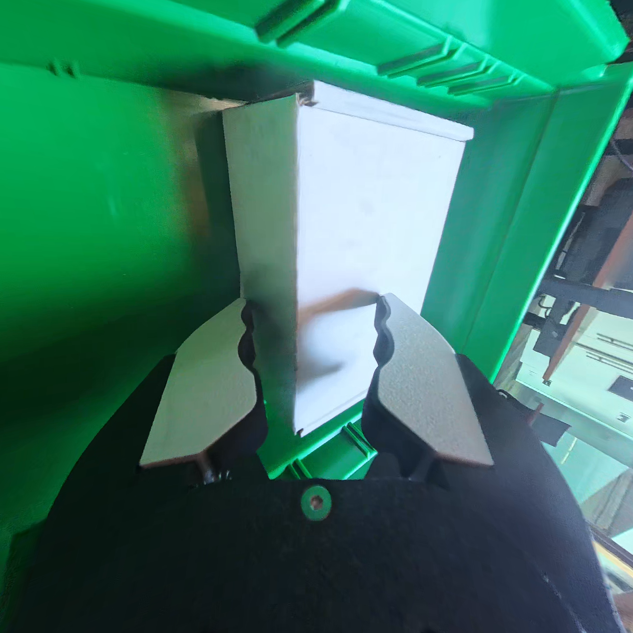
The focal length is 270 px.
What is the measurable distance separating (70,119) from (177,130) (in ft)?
0.108

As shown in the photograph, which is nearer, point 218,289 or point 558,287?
point 218,289

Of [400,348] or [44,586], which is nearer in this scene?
[44,586]

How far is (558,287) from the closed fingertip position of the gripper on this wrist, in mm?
415

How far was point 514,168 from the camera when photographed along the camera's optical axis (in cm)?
14.6

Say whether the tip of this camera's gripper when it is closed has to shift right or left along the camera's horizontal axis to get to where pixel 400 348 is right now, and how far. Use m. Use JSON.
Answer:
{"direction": "right", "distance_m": 0.030}

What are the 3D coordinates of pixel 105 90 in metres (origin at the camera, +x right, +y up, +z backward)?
(-0.072, 0.077, -0.090)

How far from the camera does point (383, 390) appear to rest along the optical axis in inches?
3.03

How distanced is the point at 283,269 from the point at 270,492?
7.5 centimetres

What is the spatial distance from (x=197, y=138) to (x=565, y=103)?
0.168 meters

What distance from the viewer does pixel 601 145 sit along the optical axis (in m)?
0.121

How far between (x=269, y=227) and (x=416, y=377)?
2.96 inches

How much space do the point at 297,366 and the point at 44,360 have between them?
0.346 ft

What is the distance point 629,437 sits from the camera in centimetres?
407.0

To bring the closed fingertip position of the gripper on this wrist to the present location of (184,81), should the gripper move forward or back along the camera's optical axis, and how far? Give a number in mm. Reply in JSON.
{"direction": "back", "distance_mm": 51}

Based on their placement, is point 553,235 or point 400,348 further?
point 553,235

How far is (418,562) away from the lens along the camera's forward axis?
0.042 metres

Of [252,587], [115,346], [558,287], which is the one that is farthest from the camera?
[558,287]

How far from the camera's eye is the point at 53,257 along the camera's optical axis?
100 mm

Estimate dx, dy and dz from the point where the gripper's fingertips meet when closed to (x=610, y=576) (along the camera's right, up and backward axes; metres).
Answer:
(4.744, -4.193, -4.137)

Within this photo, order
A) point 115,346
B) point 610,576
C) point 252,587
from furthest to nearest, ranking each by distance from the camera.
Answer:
point 610,576 > point 115,346 > point 252,587

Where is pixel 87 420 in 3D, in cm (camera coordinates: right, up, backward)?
(-11.3, -5.1, -13.1)

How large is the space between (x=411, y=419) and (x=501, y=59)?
0.122 metres

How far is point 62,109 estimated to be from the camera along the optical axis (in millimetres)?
86

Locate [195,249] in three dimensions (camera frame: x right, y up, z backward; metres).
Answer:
(-0.059, 0.033, -0.129)

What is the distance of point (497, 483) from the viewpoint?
0.056 m

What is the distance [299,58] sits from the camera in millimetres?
80
